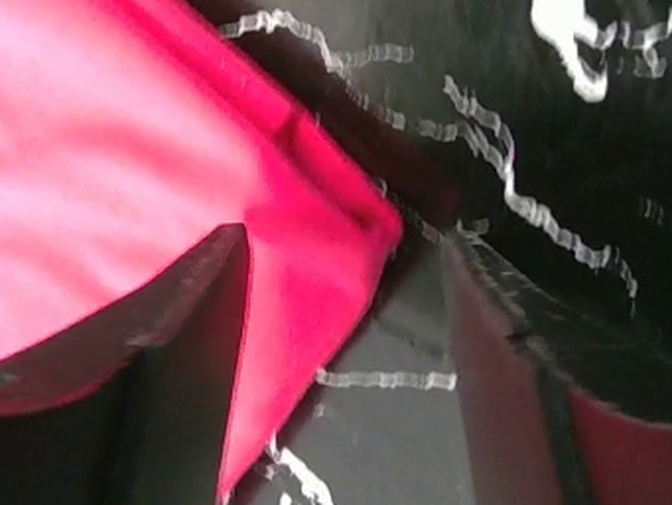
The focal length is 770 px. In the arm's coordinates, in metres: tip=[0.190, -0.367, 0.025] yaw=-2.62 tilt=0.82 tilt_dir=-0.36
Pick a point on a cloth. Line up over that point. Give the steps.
Cloth: at (26, 127)
Going straight down, the gripper lands at: (354, 250)
Error right in the picture: about -0.094 m
Error up in the picture: about 0.014 m
Picture right, in the arm's axes = (cos(yaw), sin(yaw)) = (cos(-2.62), sin(-2.62)) = (-0.867, -0.498)
Picture up, in the arm's axes = (-sin(yaw), cos(yaw)) = (0.498, -0.867)
Move = error right * picture right + error up * picture up = -0.094 * (-0.867, -0.498) + 0.014 * (0.498, -0.867) = (0.088, 0.035) m
New position = tip + move = (0.190, -0.367) + (0.088, 0.035) = (0.278, -0.332) m
Distance to move = sqrt(0.088^2 + 0.035^2) = 0.095 m
Lined up already (within 0.02 m)? 0.095 >= 0.02, so no
